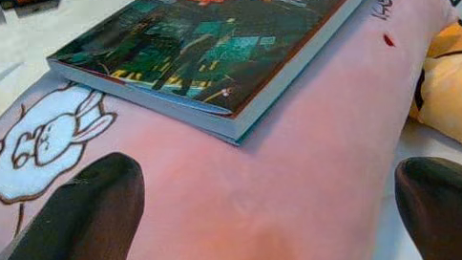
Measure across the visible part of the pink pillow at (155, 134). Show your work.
True size ≈ 22.1 cm
Opposite edges: (22, 95), (379, 202)
Apparent size = √((379 - 22)² + (202 - 95)²) = 373 px
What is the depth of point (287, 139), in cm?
18.2
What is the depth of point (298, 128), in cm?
18.6
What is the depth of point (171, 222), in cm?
16.1
